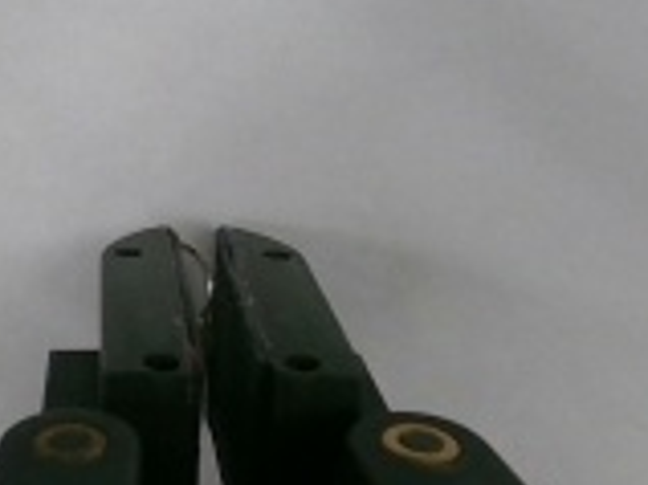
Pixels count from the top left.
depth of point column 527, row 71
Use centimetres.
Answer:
Approx. 11.2 cm.
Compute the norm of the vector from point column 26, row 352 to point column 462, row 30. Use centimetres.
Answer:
Approx. 6.5 cm.
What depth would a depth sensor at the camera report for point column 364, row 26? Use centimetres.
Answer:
Approx. 10.8 cm.
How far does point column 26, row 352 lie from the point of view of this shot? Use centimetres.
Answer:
Approx. 10.6 cm.
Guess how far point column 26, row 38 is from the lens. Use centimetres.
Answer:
Approx. 10.1 cm.
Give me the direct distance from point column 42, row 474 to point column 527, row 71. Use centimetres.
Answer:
Approx. 7.6 cm.
